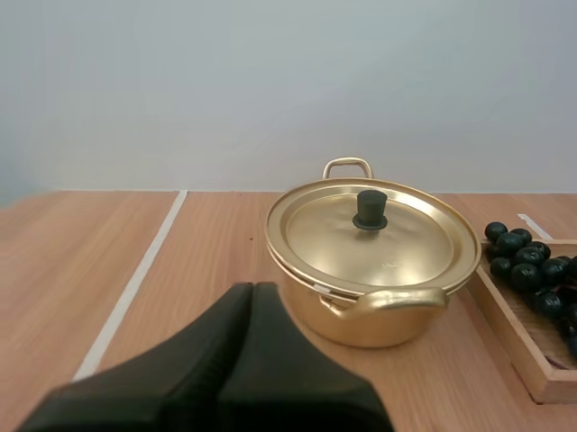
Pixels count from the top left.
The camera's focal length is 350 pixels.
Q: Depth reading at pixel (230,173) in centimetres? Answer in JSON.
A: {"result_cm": 48.7}
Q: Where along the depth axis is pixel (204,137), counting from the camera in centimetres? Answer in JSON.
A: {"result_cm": 46.1}
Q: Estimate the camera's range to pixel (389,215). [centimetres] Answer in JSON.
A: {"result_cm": 30.1}
